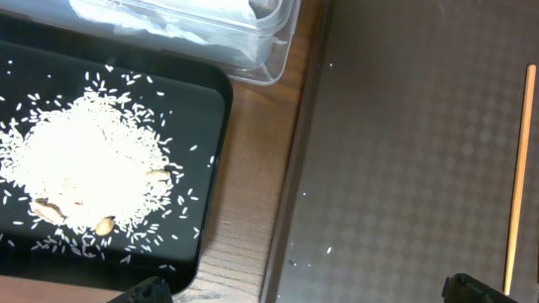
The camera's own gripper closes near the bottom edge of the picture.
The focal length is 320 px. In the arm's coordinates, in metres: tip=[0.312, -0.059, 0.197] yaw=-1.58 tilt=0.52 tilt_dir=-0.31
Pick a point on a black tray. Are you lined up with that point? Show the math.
Black tray: pixel (53, 53)
Where the gripper would land: (267, 224)
Error right in the image ≈ -0.184 m
Error up in the image ≈ 0.145 m
Image right, in the arm's axes = (cos(yaw), sin(yaw)) = (cos(-1.58), sin(-1.58)) = (-0.009, -1.000)
Image up, in the arm's axes = (-sin(yaw), cos(yaw)) = (1.000, -0.009)
Move = error right × image right + error up × image up = -0.184 × (-0.009, -1.000) + 0.145 × (1.000, -0.009) = (0.147, 0.183) m
Target = tip + move = (0.312, -0.059) + (0.147, 0.183) = (0.459, 0.124) m
Length of the move = √(0.147² + 0.183²) = 0.235 m
Lined up (within 0.02 m)? 0.235 ≥ 0.02, so no
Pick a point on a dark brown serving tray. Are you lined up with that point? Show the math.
Dark brown serving tray: pixel (394, 218)
Where the gripper would land: (267, 224)
Error right in the image ≈ 0.124 m
Error up in the image ≈ 0.005 m
Image right, in the arm's axes = (cos(yaw), sin(yaw)) = (cos(-1.58), sin(-1.58)) = (-0.009, -1.000)
Image up, in the arm's axes = (-sin(yaw), cos(yaw)) = (1.000, -0.009)
Move = error right × image right + error up × image up = 0.124 × (-0.009, -1.000) + 0.005 × (1.000, -0.009) = (0.004, -0.124) m
Target = tip + move = (0.312, -0.059) + (0.004, -0.124) = (0.316, -0.183) m
Length of the move = √(0.004² + (-0.124)²) = 0.124 m
Lined up (within 0.02 m)? 0.124 ≥ 0.02, so no
